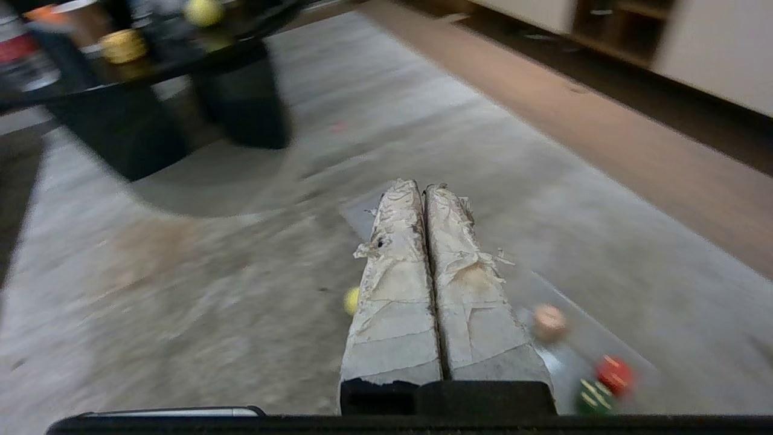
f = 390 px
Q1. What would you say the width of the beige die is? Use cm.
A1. 5.8 centimetres

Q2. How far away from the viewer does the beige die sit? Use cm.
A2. 70.7 centimetres

